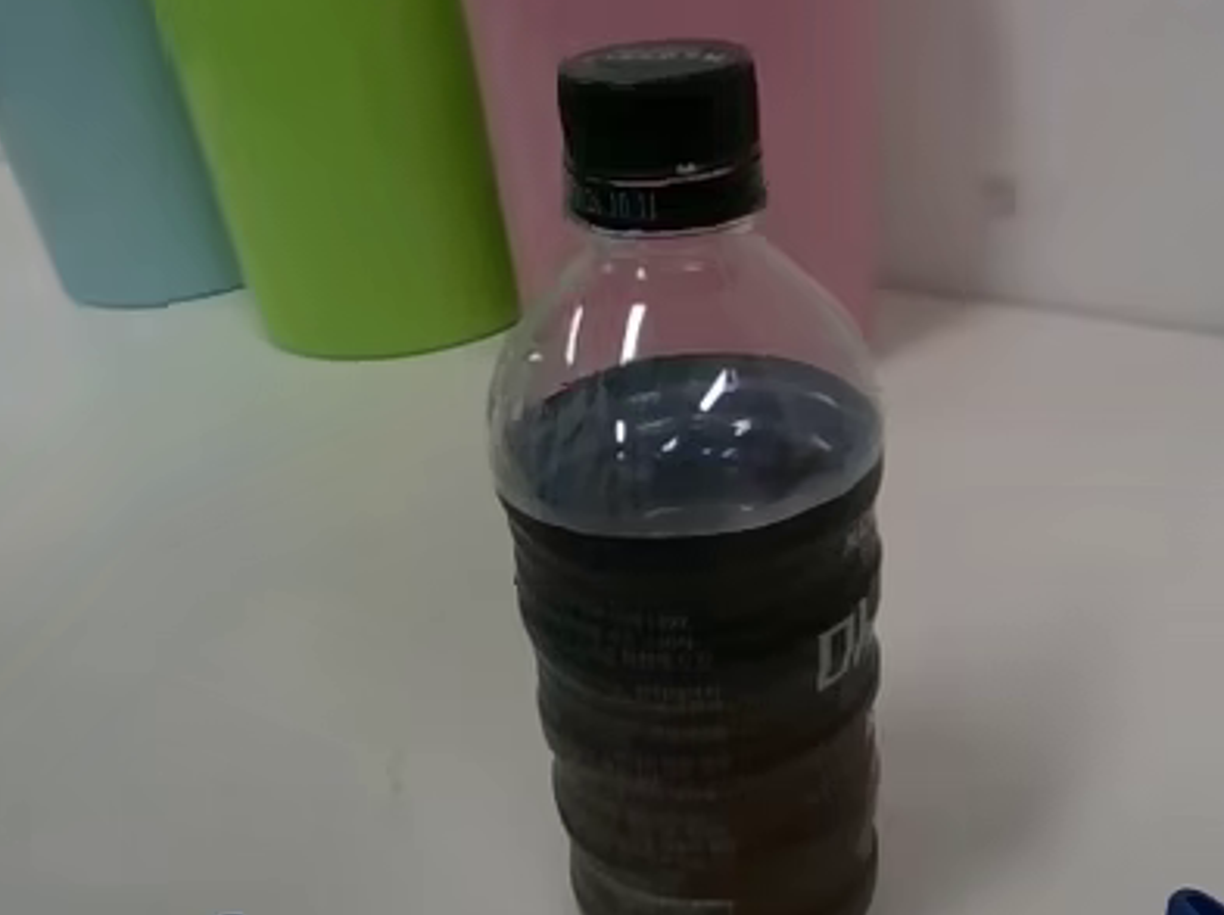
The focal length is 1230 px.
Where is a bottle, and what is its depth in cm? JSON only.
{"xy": [692, 558], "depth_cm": 19.2}
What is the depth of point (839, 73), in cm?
43.2
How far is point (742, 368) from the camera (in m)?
0.190
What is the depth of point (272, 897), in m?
0.293
